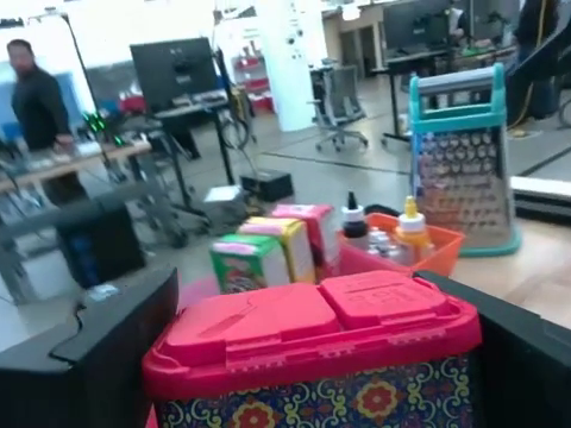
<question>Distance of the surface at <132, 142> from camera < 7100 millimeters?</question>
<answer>Yes</answer>
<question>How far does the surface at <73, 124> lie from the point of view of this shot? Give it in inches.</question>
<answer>Somewhere near 124.1 inches.</answer>
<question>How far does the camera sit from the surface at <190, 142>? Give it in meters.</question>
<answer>I'd estimate 4.175 meters.</answer>
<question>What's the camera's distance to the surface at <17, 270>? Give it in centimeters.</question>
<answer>Looks like 267.7 centimeters.</answer>
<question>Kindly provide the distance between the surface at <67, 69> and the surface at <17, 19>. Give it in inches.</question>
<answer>About 20.1 inches.</answer>
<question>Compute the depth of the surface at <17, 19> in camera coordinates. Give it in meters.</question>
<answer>I'd say 3.007 meters.</answer>
